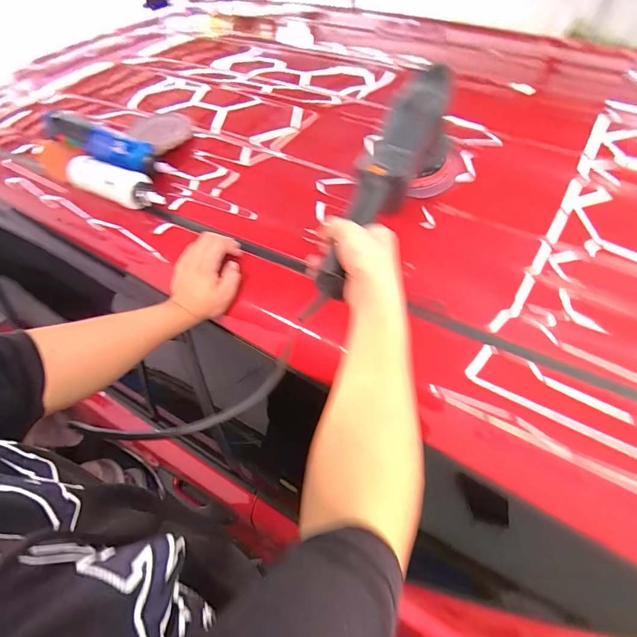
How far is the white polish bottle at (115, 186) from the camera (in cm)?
67.7
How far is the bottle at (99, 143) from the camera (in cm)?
70.5
